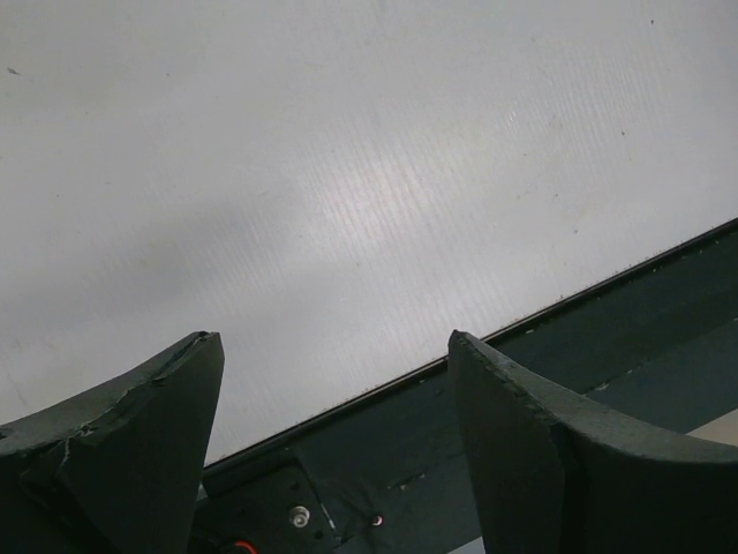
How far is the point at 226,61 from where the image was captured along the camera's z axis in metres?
0.30

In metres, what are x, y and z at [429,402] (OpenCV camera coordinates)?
(0.041, 0.087, 0.351)

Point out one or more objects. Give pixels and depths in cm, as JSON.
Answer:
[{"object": "dark rail", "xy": [675, 300], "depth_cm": 37.8}]

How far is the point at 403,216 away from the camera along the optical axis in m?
0.33

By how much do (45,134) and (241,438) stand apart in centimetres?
22.6

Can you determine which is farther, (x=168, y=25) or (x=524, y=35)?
(x=524, y=35)

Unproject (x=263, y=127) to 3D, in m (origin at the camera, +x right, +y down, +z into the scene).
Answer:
(-0.067, -0.094, 0.312)

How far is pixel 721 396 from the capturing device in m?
0.39

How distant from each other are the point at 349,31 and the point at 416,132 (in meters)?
0.08

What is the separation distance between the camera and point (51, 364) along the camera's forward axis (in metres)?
0.30

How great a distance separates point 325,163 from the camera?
1.055ft

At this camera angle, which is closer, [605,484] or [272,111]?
[605,484]

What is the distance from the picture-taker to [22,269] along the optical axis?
293mm

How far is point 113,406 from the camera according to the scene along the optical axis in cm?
8.5

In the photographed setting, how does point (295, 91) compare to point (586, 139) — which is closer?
point (295, 91)

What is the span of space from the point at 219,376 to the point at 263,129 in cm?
20.8

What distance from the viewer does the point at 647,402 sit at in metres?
0.38

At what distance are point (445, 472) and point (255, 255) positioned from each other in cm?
20.3
